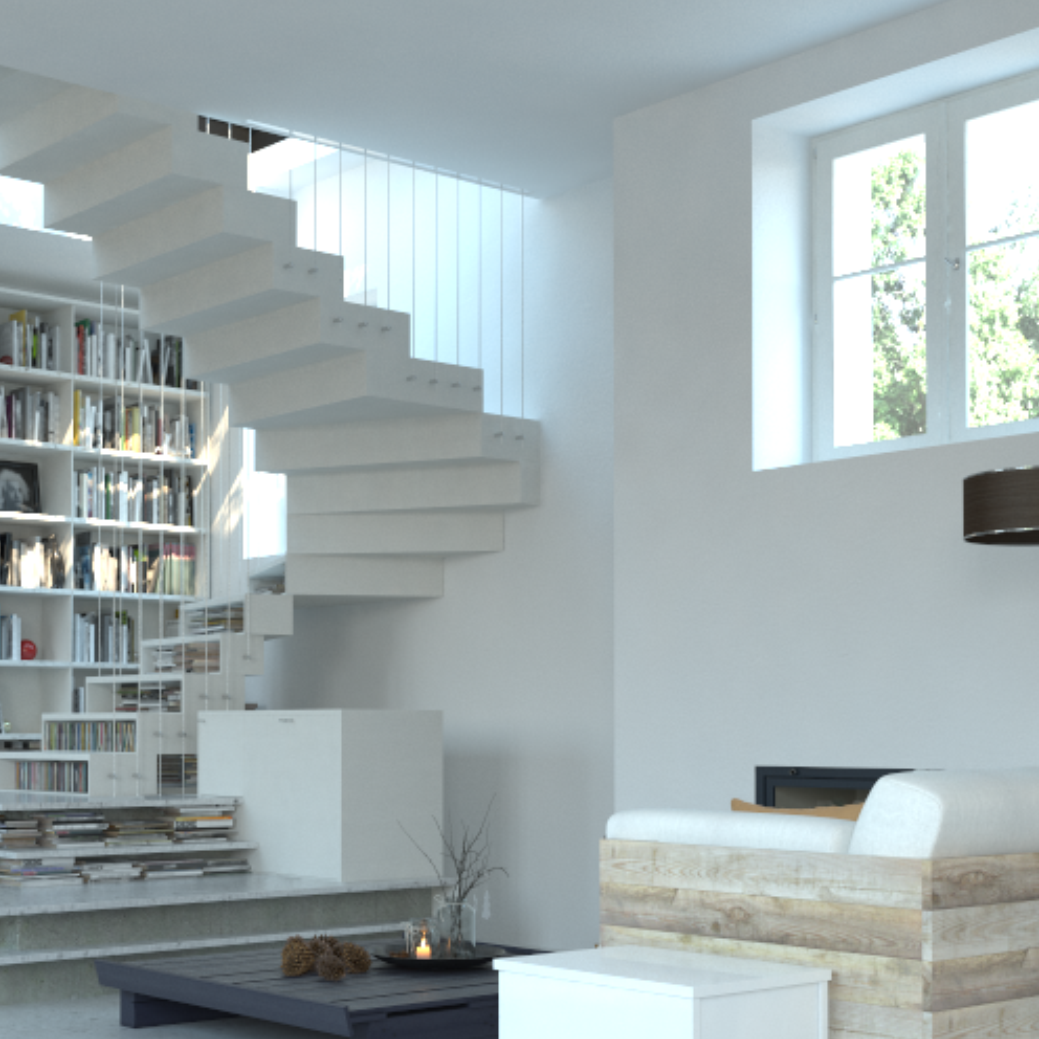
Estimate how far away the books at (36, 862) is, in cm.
707.6
